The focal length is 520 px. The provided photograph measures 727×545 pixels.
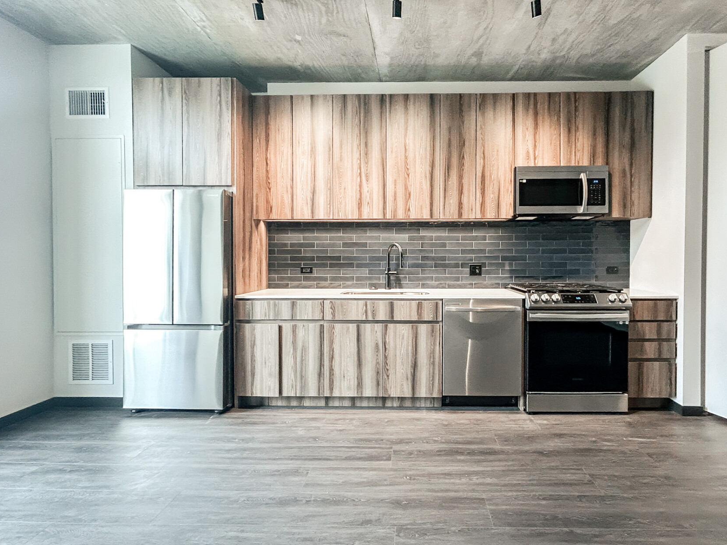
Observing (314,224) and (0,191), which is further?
(314,224)

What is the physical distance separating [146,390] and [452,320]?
238 cm

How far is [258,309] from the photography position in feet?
13.3

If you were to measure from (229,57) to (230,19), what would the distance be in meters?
0.71

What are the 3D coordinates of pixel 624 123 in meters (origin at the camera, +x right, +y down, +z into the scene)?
(2.13, -1.22, 4.20)

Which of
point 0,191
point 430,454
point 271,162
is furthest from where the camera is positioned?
point 271,162

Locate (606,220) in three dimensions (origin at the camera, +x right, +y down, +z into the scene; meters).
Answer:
(2.12, -0.45, 4.46)

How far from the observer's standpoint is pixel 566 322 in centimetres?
387

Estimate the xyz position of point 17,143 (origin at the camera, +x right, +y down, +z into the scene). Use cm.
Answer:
(-243, -90, 377)

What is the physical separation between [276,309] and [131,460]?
4.83 ft

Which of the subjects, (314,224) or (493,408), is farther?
(314,224)

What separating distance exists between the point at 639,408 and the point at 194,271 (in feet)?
11.7

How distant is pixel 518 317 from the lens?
12.9 ft

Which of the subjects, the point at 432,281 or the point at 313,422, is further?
the point at 432,281

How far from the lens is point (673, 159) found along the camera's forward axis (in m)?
3.86

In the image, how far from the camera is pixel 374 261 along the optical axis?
4719 mm

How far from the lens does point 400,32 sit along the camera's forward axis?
11.9 ft

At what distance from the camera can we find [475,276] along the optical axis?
15.3ft

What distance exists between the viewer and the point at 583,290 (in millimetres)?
3901

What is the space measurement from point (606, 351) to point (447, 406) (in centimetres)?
128

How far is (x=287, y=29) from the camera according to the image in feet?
11.9

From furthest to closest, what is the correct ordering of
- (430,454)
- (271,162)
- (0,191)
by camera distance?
1. (271,162)
2. (0,191)
3. (430,454)

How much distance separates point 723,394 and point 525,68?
2.92m
